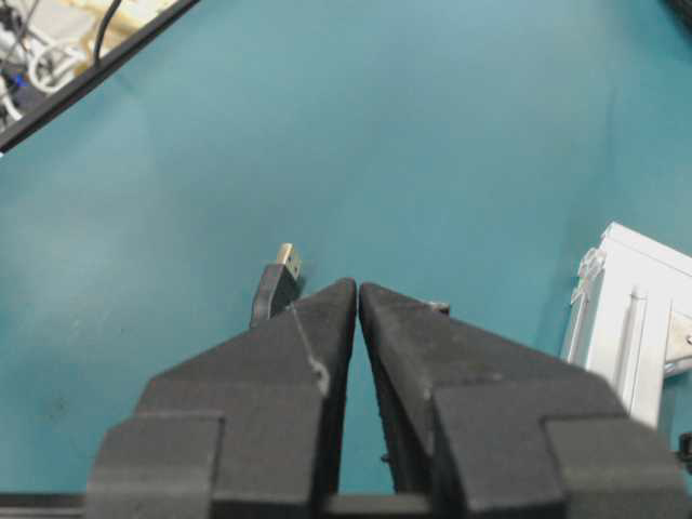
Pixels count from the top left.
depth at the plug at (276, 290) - 0.251 m.
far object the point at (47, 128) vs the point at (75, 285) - The point at (47, 128).
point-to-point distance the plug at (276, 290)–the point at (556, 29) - 0.300 m.
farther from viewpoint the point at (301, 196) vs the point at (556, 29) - The point at (556, 29).
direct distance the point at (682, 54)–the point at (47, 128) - 0.392 m.
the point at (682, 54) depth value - 0.460 m.
